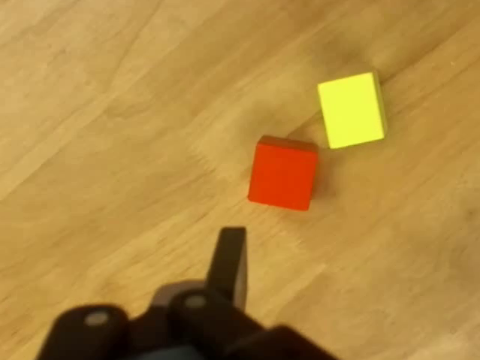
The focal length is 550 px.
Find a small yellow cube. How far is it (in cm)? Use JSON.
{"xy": [352, 109], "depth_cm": 28.0}
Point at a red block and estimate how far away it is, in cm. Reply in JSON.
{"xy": [285, 158], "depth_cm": 28.6}
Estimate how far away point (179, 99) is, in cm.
31.1
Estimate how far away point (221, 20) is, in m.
0.30
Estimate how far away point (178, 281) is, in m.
0.33
